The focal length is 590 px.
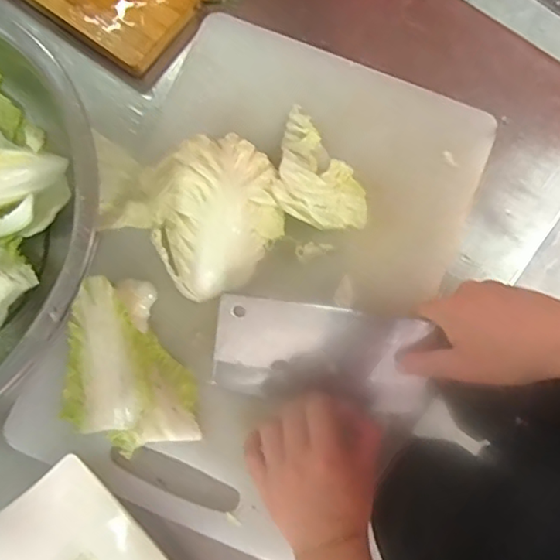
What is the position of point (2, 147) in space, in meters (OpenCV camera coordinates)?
(-0.266, -0.127, 0.570)

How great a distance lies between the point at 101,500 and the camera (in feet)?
1.676

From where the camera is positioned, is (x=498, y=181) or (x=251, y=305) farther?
(x=498, y=181)

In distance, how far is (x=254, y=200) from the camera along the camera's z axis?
0.524 metres

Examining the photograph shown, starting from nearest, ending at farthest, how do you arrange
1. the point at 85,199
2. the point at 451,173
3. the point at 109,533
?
1. the point at 85,199
2. the point at 109,533
3. the point at 451,173

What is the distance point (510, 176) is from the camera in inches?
23.17

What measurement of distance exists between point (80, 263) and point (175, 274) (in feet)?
0.309

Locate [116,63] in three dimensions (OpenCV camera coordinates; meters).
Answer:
(-0.168, -0.223, 0.612)

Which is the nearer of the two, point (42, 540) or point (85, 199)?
point (85, 199)

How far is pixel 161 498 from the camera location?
20.96 inches

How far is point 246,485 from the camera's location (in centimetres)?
53.1

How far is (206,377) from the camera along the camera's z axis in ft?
1.786

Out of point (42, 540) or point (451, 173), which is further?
point (451, 173)

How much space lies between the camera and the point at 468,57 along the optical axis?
2.008 ft

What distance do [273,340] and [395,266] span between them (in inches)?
5.51

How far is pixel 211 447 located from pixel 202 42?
1.288 feet

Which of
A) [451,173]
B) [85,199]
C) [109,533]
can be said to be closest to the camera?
[85,199]

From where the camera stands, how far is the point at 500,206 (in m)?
0.583

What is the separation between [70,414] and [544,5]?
1.586 m

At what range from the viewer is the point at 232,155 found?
20.78 inches

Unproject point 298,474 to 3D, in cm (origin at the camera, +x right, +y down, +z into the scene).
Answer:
(1.5, 15.7, 48.0)

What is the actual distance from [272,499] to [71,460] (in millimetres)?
178

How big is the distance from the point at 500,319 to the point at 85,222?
32.4 centimetres
